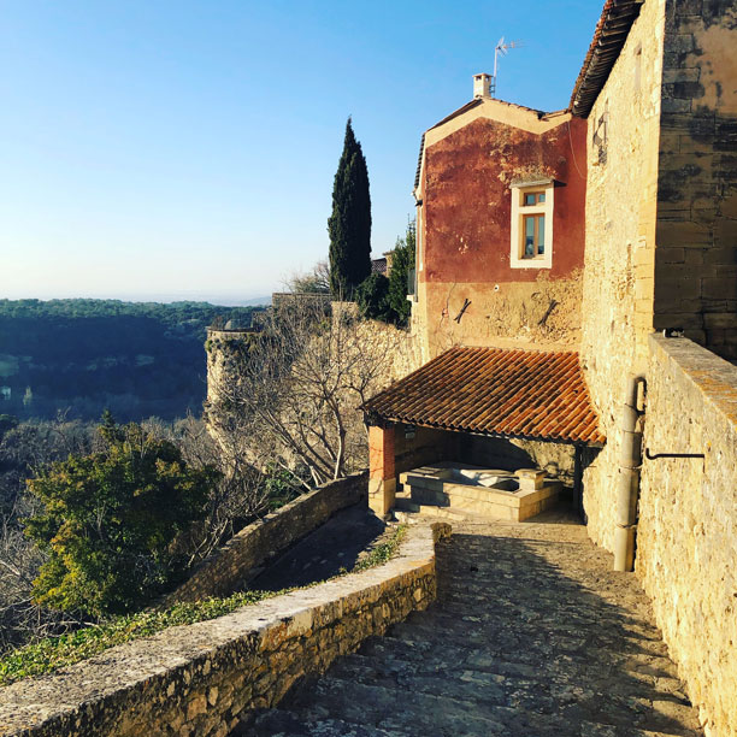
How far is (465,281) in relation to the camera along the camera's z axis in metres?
13.4

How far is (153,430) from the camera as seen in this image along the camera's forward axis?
84.1 ft

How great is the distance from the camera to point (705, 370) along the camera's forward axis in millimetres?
4664

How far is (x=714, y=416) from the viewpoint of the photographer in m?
3.71

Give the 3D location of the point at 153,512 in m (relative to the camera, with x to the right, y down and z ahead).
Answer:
(-4.17, 2.79, 12.79)

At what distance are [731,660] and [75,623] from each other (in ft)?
38.0

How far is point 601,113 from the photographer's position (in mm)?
9930

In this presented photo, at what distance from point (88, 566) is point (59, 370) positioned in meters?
49.8

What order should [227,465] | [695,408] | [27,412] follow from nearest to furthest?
[695,408] → [227,465] → [27,412]

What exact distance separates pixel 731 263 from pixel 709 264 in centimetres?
21

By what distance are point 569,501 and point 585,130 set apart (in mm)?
6584

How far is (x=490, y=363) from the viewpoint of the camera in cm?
1286

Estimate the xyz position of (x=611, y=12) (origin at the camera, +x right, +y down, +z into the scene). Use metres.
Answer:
(2.66, -3.91, 7.24)

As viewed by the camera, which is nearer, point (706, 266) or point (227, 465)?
point (706, 266)

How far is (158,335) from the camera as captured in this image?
66688 millimetres

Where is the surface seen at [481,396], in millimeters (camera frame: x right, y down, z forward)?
(1997, 502, 11703)

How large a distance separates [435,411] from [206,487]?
5153 mm

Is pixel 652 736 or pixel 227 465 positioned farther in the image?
pixel 227 465

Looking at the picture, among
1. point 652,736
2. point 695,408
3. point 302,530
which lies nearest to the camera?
point 652,736

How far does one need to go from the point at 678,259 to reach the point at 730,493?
397cm

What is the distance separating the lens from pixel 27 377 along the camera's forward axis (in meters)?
54.5

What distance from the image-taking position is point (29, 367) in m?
55.8

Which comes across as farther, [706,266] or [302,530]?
[302,530]
